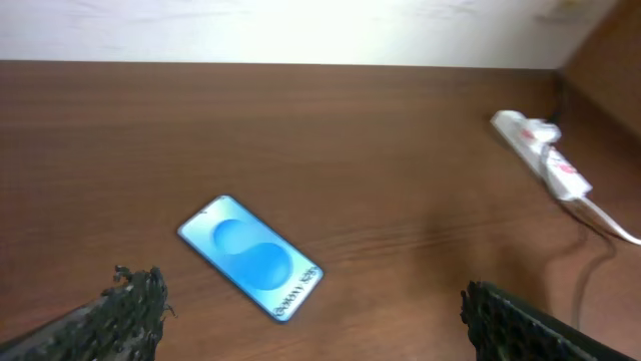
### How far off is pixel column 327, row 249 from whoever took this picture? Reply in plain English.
Estimated at 40 cm.

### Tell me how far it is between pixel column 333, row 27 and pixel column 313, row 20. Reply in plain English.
It's about 4 cm.

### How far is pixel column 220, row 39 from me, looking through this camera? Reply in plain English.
Its depth is about 55 cm.

